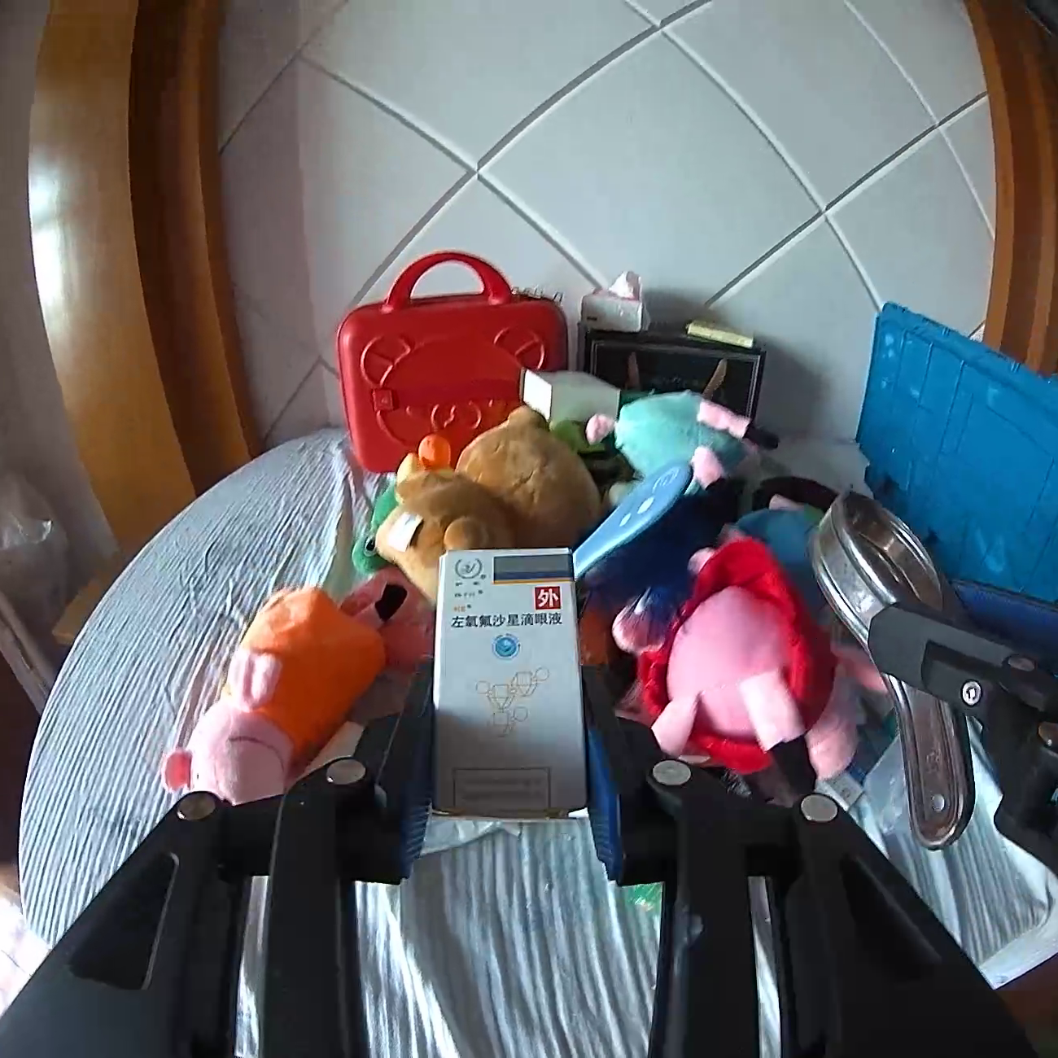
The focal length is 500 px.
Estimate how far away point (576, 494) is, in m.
0.38
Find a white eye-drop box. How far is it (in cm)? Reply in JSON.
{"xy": [506, 670], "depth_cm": 10.3}
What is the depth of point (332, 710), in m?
0.32
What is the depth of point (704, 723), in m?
0.23
